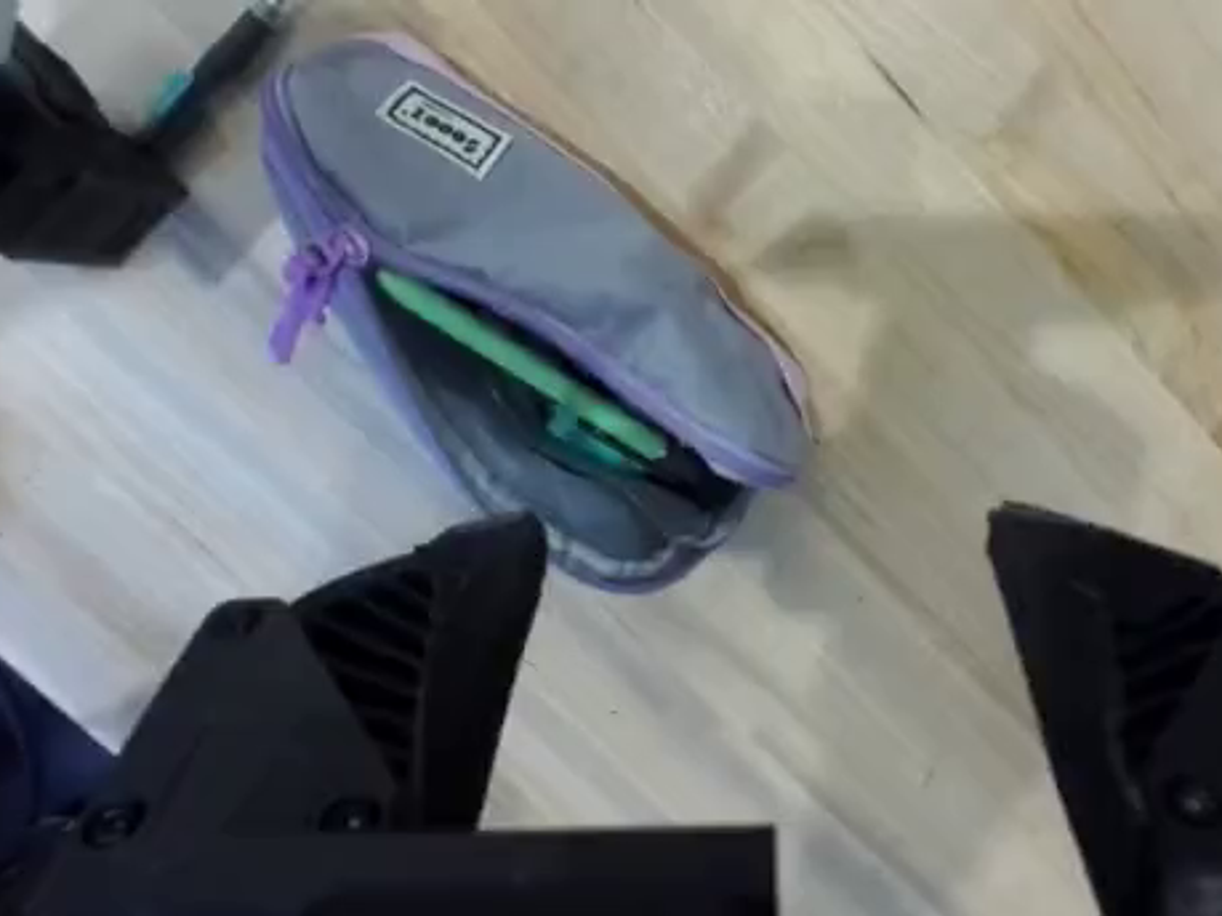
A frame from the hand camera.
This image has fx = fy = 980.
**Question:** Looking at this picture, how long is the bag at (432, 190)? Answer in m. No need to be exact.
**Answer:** 0.20 m

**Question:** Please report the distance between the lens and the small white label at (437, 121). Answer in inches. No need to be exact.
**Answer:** 13 in

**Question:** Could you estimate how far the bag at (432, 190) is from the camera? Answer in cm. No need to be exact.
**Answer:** 31 cm

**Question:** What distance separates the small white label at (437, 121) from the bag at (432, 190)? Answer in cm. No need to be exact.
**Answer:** 3 cm

